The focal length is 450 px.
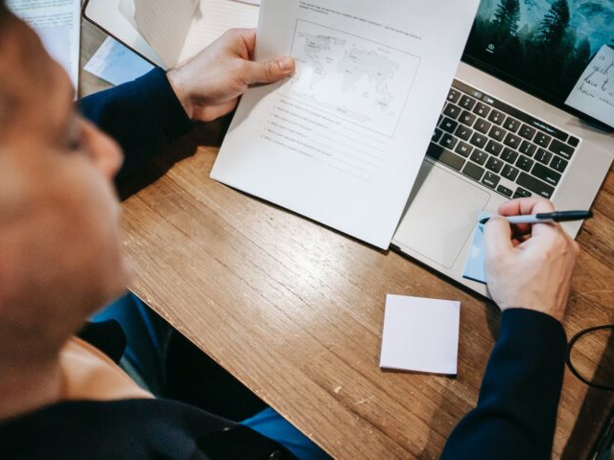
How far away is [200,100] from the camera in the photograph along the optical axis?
26.6 inches

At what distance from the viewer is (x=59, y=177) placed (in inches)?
10.9

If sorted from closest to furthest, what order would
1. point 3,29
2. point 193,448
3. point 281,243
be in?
point 3,29 < point 193,448 < point 281,243

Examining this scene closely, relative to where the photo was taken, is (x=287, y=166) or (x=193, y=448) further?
(x=287, y=166)

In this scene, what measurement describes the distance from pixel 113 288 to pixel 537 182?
22.6 inches

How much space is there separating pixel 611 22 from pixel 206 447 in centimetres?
74

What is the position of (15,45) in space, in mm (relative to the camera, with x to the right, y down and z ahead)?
(-164, -104, 258)

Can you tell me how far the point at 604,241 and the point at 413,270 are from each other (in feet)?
0.91

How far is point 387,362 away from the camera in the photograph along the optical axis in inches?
22.8

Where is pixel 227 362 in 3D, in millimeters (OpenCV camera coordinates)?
(-103, 174, 591)

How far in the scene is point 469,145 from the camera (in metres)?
0.66

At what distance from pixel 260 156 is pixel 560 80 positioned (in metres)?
0.45

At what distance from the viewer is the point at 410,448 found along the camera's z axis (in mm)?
548

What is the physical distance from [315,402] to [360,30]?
1.66ft

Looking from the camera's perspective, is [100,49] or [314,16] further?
[100,49]

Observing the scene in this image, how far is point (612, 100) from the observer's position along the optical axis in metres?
0.60

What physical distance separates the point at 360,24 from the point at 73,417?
0.59m

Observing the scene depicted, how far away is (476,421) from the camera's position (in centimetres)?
51

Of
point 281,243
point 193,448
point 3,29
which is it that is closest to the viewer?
point 3,29

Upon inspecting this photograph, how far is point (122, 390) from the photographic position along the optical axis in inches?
21.6

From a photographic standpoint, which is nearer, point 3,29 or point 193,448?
point 3,29

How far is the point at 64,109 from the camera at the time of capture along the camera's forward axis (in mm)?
282

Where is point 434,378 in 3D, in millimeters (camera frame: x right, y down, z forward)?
(166, 193, 578)
